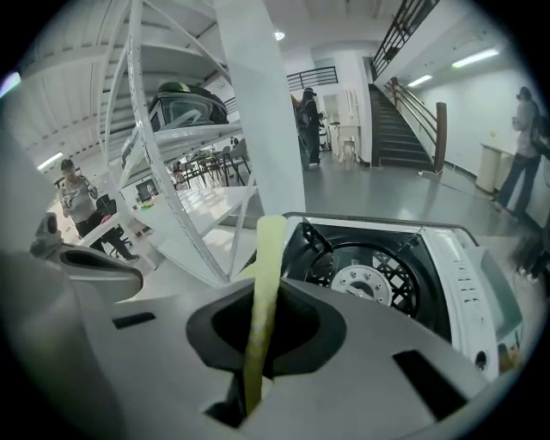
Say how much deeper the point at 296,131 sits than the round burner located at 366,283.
My estimate is 57.3 cm.
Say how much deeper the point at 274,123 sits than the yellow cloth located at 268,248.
My estimate is 45.5 cm.
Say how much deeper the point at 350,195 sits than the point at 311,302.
My estimate is 141.4 cm.
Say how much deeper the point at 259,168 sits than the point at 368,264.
My estimate is 54.5 cm.
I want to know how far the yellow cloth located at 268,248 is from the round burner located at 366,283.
My estimate is 12.5 cm.
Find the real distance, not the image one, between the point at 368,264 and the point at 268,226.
Best guess: 13.5 cm.
